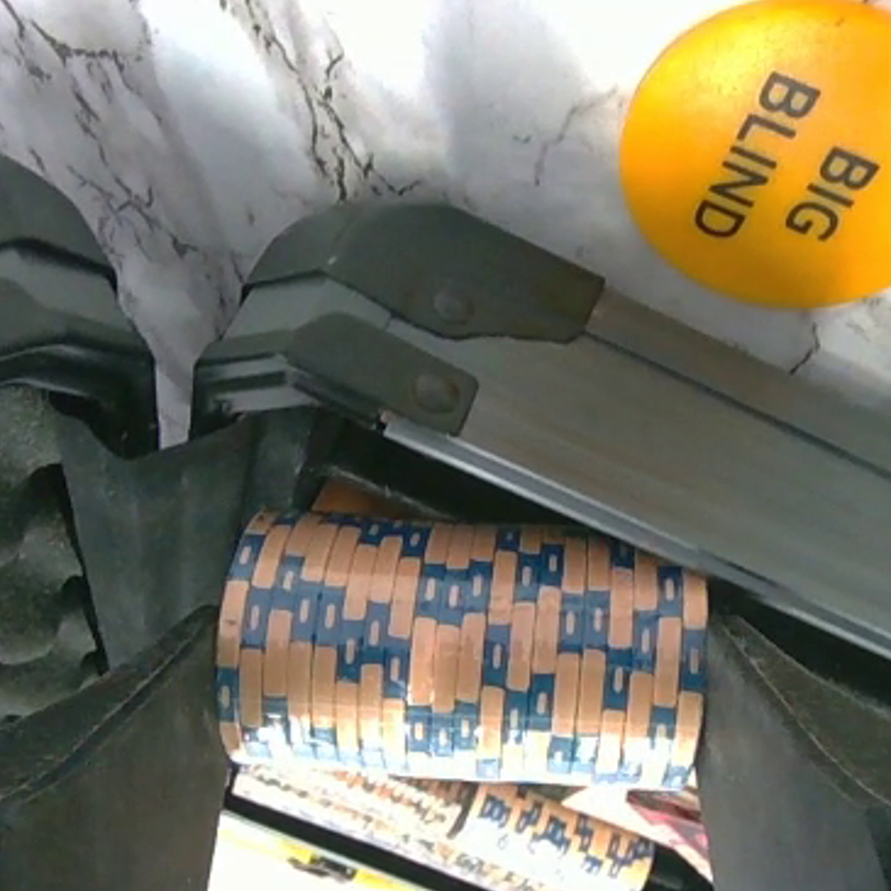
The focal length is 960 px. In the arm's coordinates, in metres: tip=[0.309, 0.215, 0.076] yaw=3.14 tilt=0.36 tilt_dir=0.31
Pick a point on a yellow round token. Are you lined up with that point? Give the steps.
Yellow round token: at (799, 150)
Going straight down, the gripper lands at: (472, 630)
Gap right in the picture: about 0.029 m
Gap up in the picture: about 0.053 m
Picture right, in the arm's axes = (cos(yaw), sin(yaw)) = (cos(3.14), sin(3.14)) = (-1.000, 0.002)
Picture up, in the arm's axes = (-sin(yaw), cos(yaw)) = (-0.002, -1.000)
Move = gap right * picture right + gap up * picture up = 0.029 * (-1.000, 0.002) + 0.053 * (-0.002, -1.000) = (-0.029, -0.053) m
Goal = tip + move = (0.309, 0.215) + (-0.029, -0.053) = (0.280, 0.162) m
Length of the move = sqrt((-0.029)^2 + (-0.053)^2) = 0.060 m
Lined up (within 0.02 m)? 0.060 >= 0.02, so no
